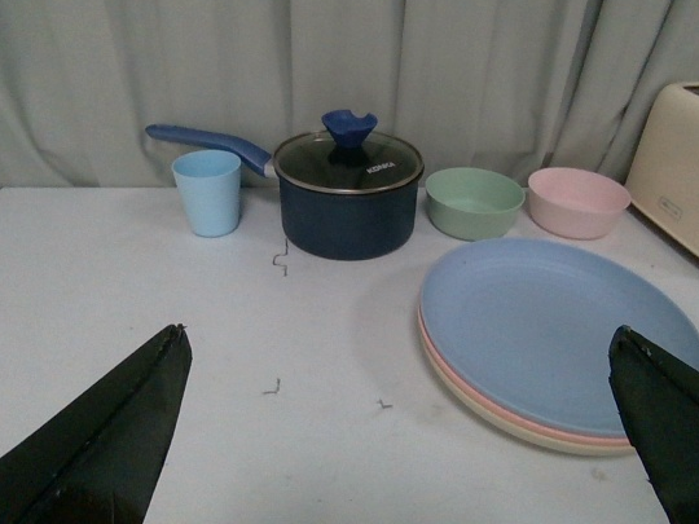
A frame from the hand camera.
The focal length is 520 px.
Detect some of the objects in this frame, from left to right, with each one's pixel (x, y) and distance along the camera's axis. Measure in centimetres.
- light blue cup: [207, 181]; 56.1 cm
- dark blue saucepan: [294, 166]; 56.5 cm
- green bowl: [466, 203]; 68.6 cm
- pink bowl: [574, 203]; 68.6 cm

